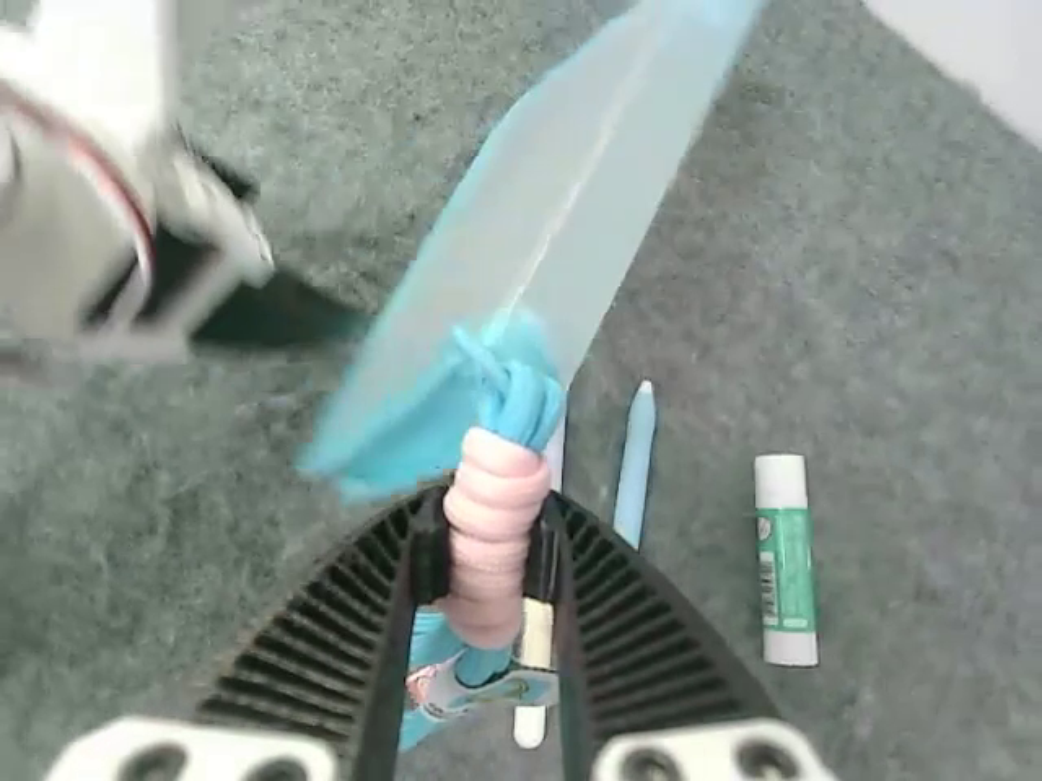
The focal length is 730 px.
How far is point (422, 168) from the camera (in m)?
0.320
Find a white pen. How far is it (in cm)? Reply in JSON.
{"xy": [528, 719], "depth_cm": 26.5}
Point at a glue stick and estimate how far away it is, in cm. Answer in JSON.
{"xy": [785, 560], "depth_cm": 28.8}
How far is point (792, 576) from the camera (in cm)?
28.6
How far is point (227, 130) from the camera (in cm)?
30.8
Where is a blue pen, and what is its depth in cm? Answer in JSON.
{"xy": [634, 464], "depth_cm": 29.6}
